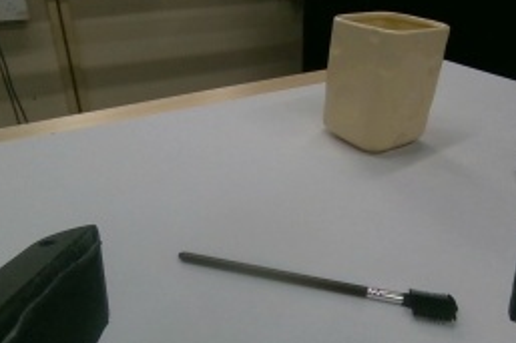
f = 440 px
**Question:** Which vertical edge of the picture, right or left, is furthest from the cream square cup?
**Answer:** left

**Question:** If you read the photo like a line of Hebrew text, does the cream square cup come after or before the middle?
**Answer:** before

